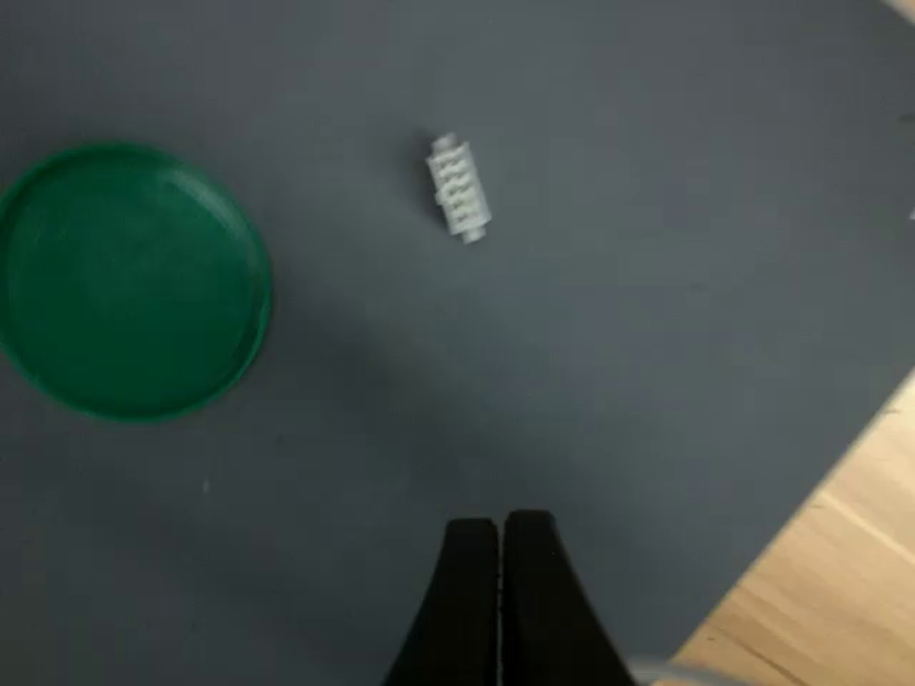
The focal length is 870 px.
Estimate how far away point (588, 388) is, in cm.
27.9
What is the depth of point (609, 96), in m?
0.27
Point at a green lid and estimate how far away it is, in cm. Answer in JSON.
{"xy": [135, 277], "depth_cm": 26.4}
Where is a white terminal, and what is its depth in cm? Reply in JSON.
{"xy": [459, 192], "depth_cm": 25.8}
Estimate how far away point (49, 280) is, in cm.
26.3
